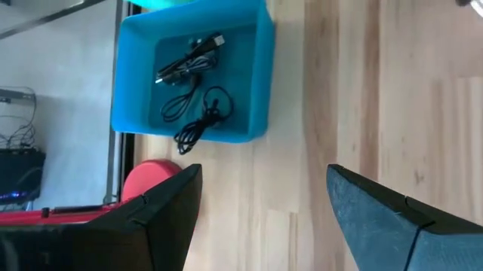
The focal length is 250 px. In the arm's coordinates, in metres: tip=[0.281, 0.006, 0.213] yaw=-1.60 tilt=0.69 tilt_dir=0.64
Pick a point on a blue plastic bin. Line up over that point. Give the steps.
Blue plastic bin: pixel (156, 34)
Where the gripper would land: (332, 180)
Gap right in the image ~ -0.275 m
Gap up in the image ~ 0.256 m
Image right, in the arm's axes = (cos(yaw), sin(yaw)) = (cos(-1.60), sin(-1.60)) = (-0.029, -1.000)
Image up, in the arm's axes = (-sin(yaw), cos(yaw)) = (1.000, -0.029)
Move = gap right * image right + gap up * image up = -0.275 * (-0.029, -1.000) + 0.256 * (1.000, -0.029) = (0.264, 0.268) m
New position = tip + move = (0.281, 0.006) + (0.264, 0.268) = (0.545, 0.274) m
Distance to move = sqrt(0.264**2 + 0.268**2) = 0.376 m
Lined up before the move (within 0.02 m)? 0.376 >= 0.02, so no
